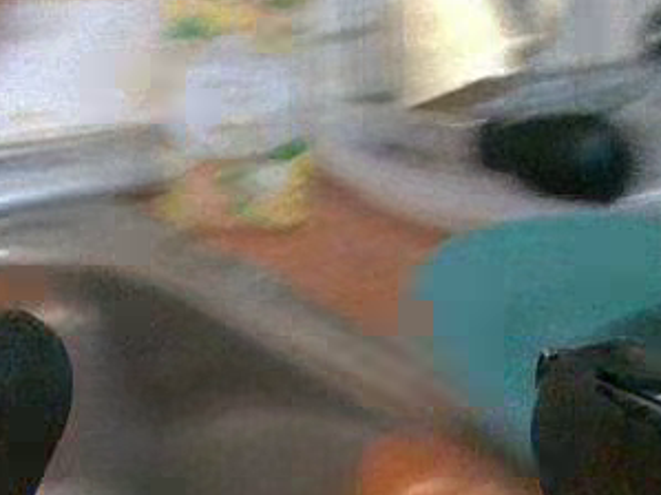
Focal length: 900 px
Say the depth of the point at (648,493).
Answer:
Around 7.8 centimeters
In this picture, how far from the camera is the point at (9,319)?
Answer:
Around 9.4 centimeters
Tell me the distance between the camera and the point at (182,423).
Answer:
Around 37.5 centimeters
